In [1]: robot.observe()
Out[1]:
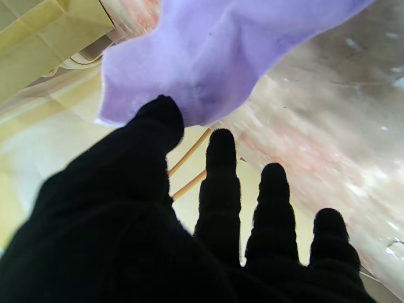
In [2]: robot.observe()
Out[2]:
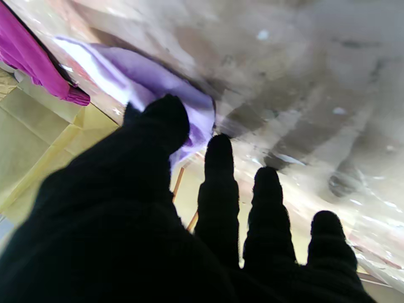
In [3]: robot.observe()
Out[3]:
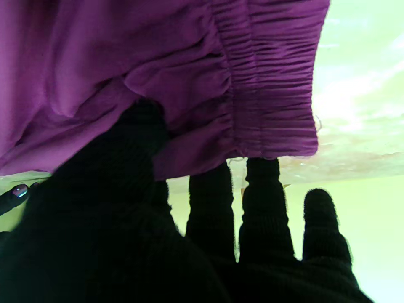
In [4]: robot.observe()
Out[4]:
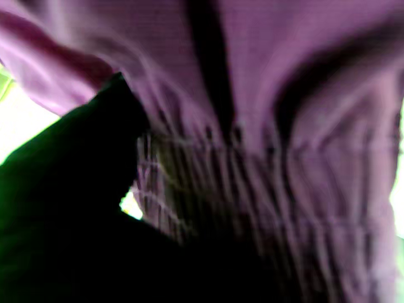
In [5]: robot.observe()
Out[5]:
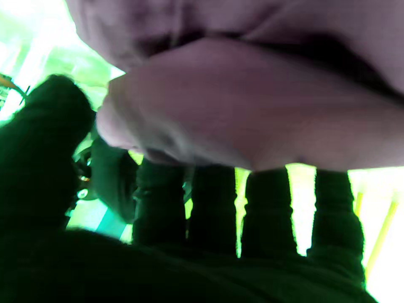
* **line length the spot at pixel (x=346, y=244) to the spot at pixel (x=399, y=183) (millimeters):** 291
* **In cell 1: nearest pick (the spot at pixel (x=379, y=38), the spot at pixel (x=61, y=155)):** spot at pixel (x=379, y=38)
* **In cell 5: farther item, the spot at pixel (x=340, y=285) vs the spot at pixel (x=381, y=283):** spot at pixel (x=381, y=283)
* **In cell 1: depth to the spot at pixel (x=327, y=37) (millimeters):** 106
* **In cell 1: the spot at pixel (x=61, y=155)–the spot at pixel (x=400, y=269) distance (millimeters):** 598
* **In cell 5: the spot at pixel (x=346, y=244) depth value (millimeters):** 104
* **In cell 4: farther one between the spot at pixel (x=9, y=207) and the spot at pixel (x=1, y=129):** spot at pixel (x=1, y=129)
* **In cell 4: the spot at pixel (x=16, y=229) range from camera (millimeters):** 55
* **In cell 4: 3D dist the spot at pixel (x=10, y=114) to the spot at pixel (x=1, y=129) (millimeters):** 43
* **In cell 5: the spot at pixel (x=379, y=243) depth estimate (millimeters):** 467
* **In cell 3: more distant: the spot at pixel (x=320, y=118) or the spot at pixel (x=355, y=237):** spot at pixel (x=355, y=237)
